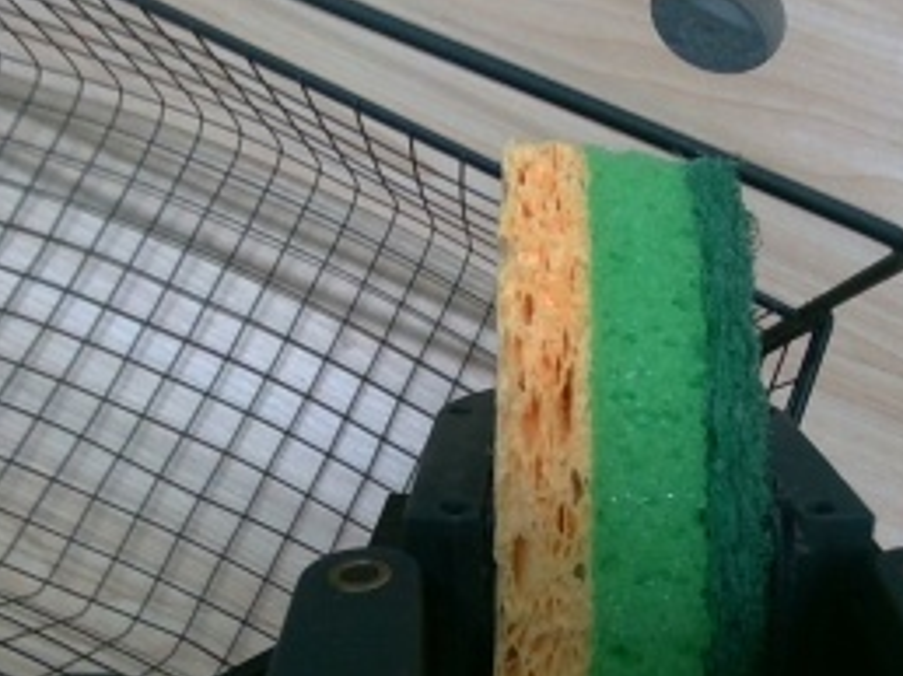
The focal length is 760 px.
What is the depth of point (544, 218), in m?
0.072
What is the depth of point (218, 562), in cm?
21.3
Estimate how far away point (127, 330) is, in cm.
22.4
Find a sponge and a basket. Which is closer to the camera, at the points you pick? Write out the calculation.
Sponge: at (631, 492), depth ≈ 6.6 cm
Basket: at (127, 429), depth ≈ 21.8 cm
Compare the depths: 6.6 < 21.8
Closer: sponge
